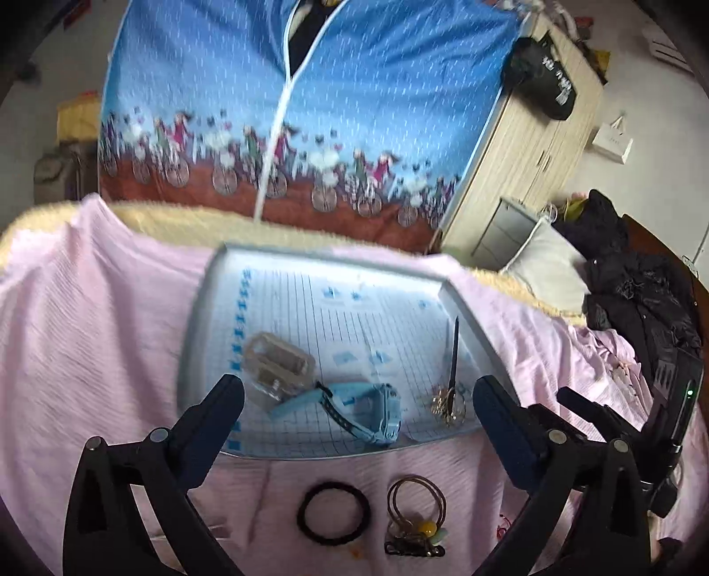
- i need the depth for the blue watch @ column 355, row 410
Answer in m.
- Approximately 0.240 m.
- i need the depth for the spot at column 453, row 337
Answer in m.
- Approximately 0.373 m.
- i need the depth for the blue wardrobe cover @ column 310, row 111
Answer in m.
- Approximately 0.708 m.
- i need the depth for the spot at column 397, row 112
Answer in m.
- Approximately 0.755 m.
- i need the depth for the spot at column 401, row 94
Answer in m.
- Approximately 0.712 m.
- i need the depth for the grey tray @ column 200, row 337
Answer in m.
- Approximately 0.224 m.
